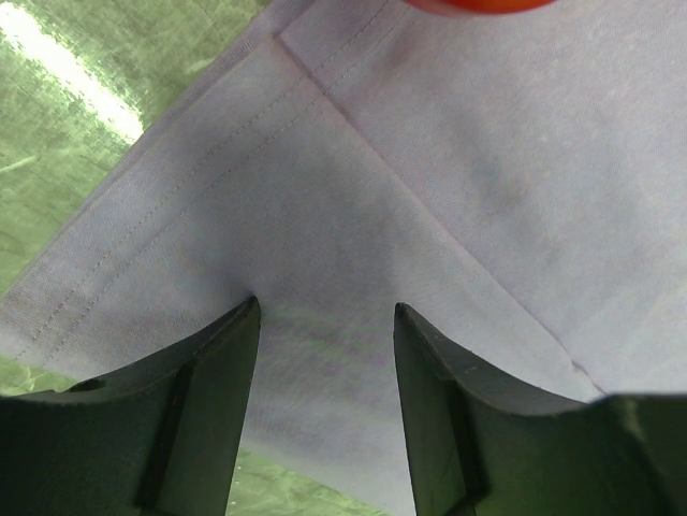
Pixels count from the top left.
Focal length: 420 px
(1) For this image, determine the depth of point (575,356). Answer in mm. Reply in plain English.
Solution: Its depth is about 208 mm.
(2) Tell me the distance between point (412,374) and point (49,180). Answer in mm. Reply in plain English.
Solution: Around 115 mm.
(3) Taking depth into account, what's the distance between point (350,87) and point (176,404) in mm? Reply in plain English.
Solution: That's roughly 96 mm.
(4) How distant is point (575,356) from point (549,127) in mm? Reply in plain English.
Solution: It comes to 122 mm.
(5) Which is further into the scene, point (549,127) or point (412,374)? Reply in plain English.
Solution: Point (549,127) lies farther out.
(6) Need depth of point (350,87) from the camera. Answer in mm. Reply in plain English.
Solution: Somewhere near 124 mm.
